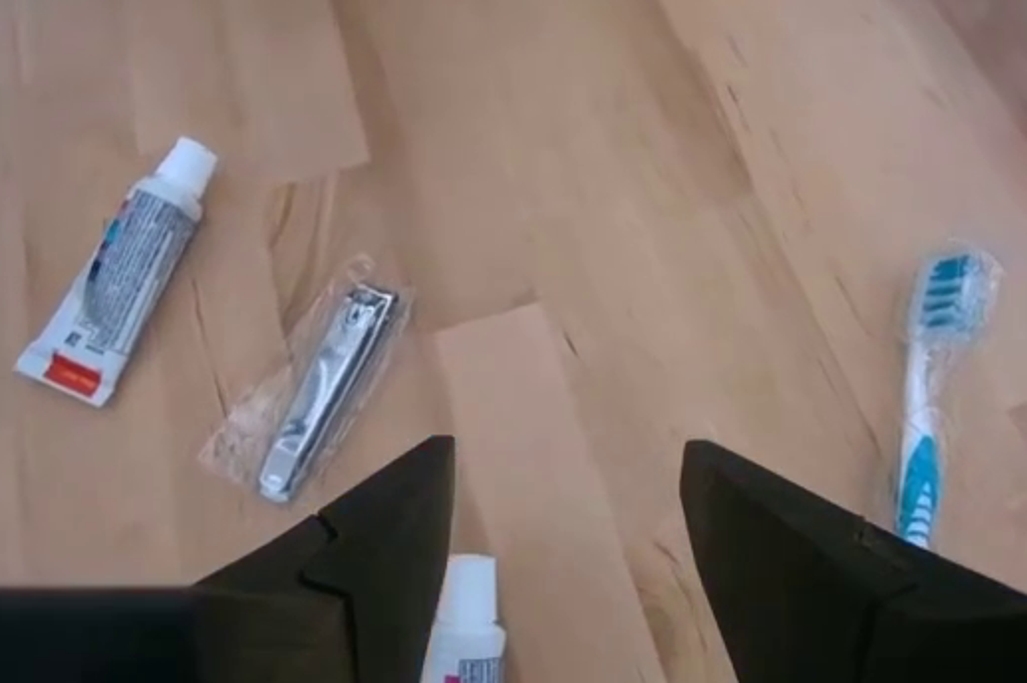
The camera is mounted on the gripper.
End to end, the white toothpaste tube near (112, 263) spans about 10.0 centimeters.
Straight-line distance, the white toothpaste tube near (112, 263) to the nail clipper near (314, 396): 8.9 centimeters.
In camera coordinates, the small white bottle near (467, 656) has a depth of 17.8 centimeters.
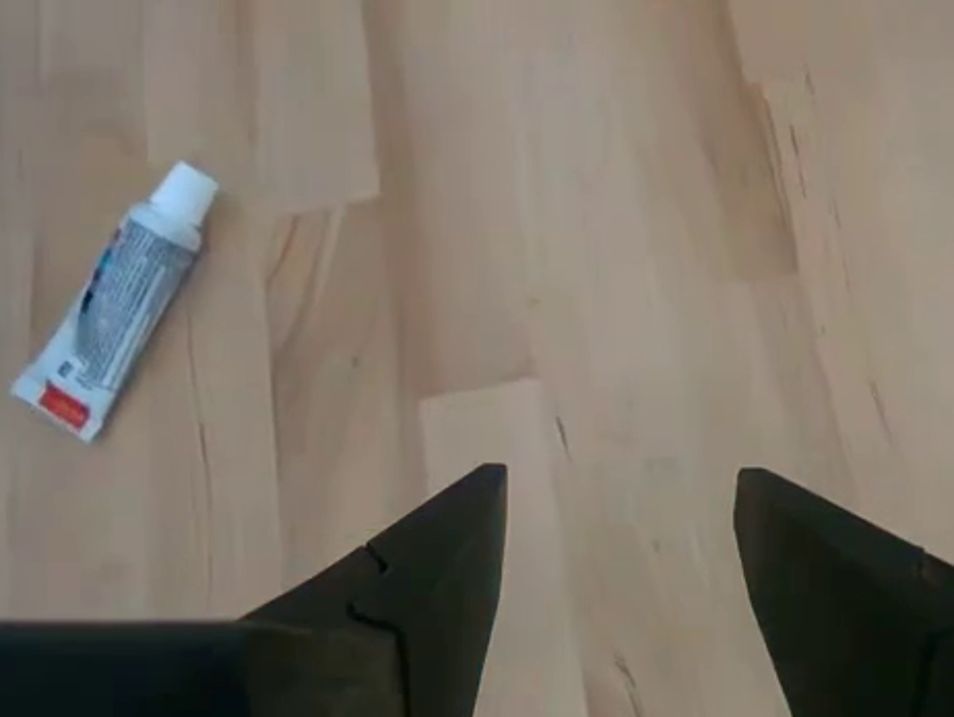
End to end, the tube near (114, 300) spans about 10.1 centimeters.
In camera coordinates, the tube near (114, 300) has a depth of 23.0 centimeters.
